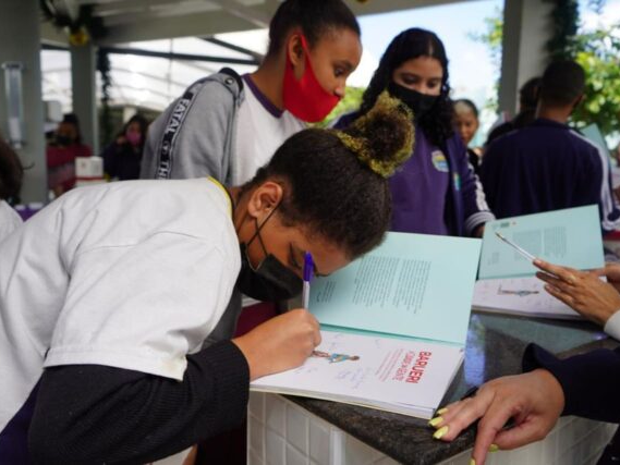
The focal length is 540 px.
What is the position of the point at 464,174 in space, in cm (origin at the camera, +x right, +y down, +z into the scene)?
(53, -20, 184)

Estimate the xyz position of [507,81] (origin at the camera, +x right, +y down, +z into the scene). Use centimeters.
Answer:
(206, -158, 562)

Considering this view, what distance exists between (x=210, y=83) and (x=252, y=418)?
876mm

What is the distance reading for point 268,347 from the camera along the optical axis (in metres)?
0.83

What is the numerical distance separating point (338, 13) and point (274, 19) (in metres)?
0.22

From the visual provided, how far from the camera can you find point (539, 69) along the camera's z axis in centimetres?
558

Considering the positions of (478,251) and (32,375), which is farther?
(478,251)

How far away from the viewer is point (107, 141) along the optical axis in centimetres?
963

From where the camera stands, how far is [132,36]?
922cm

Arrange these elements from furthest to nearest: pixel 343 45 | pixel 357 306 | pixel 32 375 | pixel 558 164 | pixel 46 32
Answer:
pixel 46 32
pixel 558 164
pixel 343 45
pixel 357 306
pixel 32 375

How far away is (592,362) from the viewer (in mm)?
883

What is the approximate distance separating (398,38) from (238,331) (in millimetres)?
1044

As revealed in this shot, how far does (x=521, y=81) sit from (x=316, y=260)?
5.31 meters

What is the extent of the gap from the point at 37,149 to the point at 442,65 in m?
4.75

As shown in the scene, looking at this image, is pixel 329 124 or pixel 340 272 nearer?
pixel 340 272

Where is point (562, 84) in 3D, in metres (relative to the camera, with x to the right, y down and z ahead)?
(1.13, -0.66, 2.40)

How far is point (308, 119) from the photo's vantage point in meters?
1.61

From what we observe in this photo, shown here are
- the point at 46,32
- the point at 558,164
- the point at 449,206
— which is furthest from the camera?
the point at 46,32

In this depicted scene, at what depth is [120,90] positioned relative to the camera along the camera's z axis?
411 inches

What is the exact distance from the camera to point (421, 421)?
72 cm

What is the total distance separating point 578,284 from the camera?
1.17m

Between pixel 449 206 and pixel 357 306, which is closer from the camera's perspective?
pixel 357 306

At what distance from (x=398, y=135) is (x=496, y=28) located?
5860 millimetres
